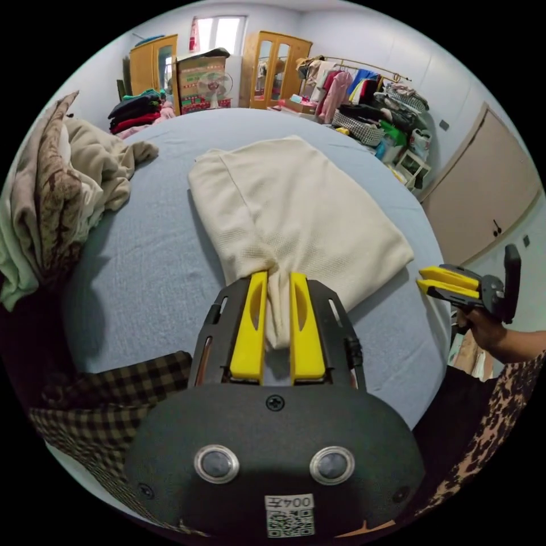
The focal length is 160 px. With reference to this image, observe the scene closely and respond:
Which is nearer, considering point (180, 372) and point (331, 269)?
point (180, 372)

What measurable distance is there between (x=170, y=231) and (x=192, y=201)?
0.231 feet

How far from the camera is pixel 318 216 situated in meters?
0.230

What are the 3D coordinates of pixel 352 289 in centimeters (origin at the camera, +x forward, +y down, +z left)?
(19.4, 1.5, -10.2)

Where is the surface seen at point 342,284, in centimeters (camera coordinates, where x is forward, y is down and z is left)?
(19.6, 0.9, -8.8)

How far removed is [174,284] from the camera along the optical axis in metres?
0.181

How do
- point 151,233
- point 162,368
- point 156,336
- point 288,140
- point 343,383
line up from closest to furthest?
point 343,383, point 162,368, point 156,336, point 151,233, point 288,140

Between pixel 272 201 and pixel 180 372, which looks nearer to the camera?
pixel 180 372

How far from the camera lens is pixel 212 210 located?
0.619 ft

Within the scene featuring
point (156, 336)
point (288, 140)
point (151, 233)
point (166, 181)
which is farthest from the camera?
point (288, 140)

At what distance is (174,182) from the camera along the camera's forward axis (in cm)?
25.5

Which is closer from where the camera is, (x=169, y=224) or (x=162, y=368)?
(x=162, y=368)

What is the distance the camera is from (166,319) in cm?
16.3

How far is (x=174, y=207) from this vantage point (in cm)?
22.9

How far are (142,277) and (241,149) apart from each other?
310 millimetres

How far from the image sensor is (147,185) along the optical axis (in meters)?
0.246

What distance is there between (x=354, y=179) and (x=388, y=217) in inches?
5.22

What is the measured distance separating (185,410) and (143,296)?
190 mm

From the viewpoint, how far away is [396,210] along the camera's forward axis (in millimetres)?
325

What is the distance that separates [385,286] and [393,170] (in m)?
1.940

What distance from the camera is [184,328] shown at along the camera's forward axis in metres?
0.163

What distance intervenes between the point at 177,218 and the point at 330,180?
0.293 m

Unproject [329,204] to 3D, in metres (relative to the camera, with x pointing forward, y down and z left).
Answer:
(0.246, -0.124, -0.093)
